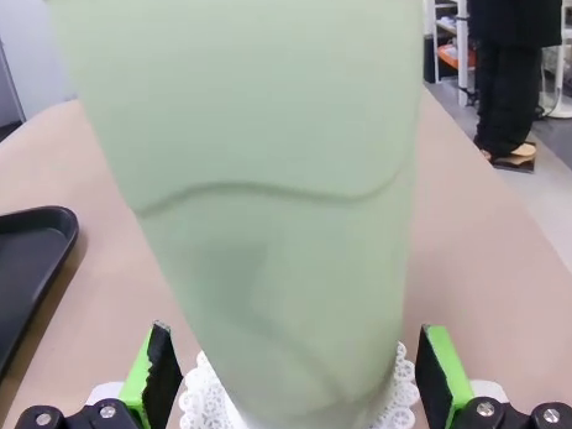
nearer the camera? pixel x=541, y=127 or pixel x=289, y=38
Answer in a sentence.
Pixel x=289, y=38 is closer to the camera.
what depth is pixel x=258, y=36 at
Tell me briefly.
About 6.1 centimeters.
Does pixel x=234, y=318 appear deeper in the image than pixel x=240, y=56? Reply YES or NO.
YES
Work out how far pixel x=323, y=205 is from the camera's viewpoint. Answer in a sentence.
It's about 8.2 centimeters away.
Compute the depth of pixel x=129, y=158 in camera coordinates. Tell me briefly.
Depth: 7.8 centimeters.
